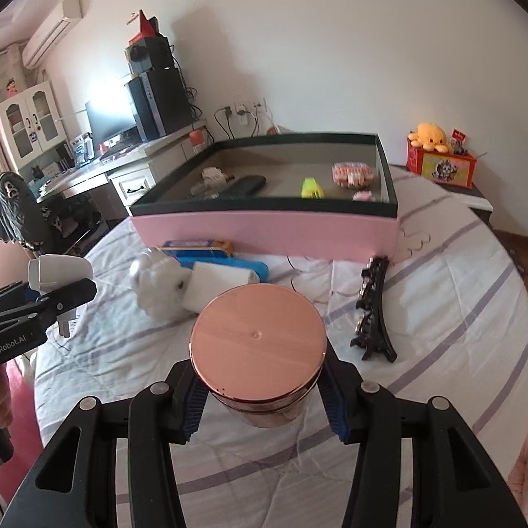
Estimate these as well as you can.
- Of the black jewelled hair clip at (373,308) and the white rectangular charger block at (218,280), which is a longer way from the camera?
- The white rectangular charger block
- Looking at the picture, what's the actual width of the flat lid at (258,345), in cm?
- 5.0 cm
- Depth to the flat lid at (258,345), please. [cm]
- 8.7 cm
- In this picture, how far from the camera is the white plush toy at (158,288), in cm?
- 17.7 cm
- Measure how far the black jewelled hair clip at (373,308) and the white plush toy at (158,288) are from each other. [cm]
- 15.5 cm
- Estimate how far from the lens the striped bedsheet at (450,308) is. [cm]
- 14.9 cm
